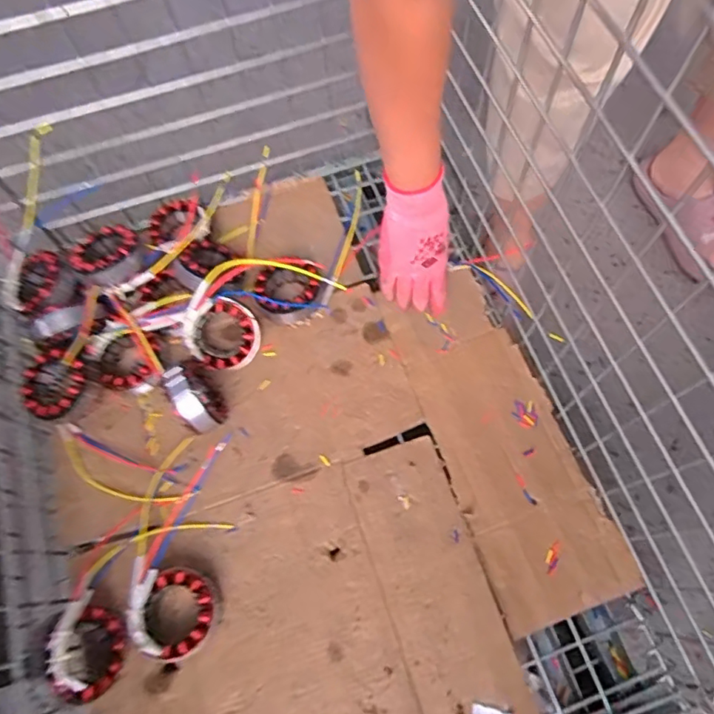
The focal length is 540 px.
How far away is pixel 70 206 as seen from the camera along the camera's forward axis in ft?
2.289

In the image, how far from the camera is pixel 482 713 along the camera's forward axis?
1.733ft

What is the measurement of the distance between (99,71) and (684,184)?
81.4 centimetres

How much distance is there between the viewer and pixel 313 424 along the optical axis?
0.648m

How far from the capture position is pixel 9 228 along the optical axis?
709mm

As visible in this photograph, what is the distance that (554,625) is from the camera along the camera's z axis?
562mm

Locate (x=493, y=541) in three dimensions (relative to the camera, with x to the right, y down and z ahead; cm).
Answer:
(15.2, 20.6, 58.9)

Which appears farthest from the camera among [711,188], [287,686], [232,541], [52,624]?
[711,188]

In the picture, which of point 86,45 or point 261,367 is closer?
point 86,45

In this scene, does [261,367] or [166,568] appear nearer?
[166,568]

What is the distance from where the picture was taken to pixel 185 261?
2.145 feet

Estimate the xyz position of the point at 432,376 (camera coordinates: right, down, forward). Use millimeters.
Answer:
(95, 25, 672)

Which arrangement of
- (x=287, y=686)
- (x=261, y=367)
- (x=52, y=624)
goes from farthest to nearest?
(x=261, y=367) > (x=287, y=686) > (x=52, y=624)

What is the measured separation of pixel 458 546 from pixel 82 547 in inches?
16.65

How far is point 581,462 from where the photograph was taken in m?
0.610

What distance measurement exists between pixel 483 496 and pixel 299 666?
269 mm

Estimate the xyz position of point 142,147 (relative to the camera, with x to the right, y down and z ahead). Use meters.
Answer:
(-0.255, -0.248, 0.647)

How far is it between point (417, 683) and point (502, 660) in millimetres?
90

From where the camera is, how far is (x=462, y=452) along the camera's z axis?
632mm

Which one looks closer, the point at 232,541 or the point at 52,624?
the point at 52,624

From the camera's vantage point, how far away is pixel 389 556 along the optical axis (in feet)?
1.940

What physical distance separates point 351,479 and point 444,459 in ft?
0.370

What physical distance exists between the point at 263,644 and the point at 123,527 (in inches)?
7.77
